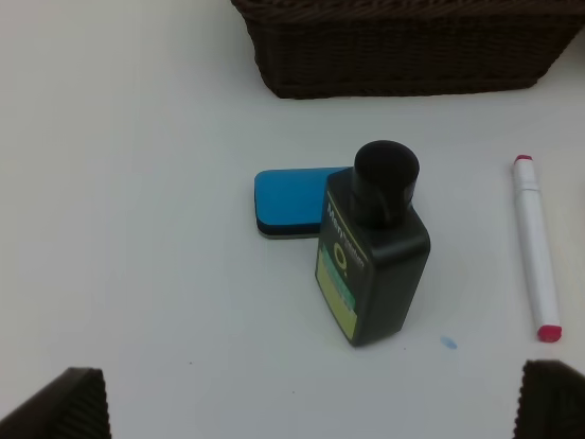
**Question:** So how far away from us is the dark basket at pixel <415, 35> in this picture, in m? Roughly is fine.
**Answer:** 0.47 meters.

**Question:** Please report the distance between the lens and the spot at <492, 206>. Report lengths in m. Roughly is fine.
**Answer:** 0.47 meters.

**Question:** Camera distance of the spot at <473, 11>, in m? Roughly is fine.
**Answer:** 0.44 meters.

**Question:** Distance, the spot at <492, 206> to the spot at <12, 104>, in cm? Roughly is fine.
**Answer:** 37 centimeters.

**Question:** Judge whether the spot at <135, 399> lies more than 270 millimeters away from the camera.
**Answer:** Yes.

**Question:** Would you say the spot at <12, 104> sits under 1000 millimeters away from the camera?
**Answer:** Yes.

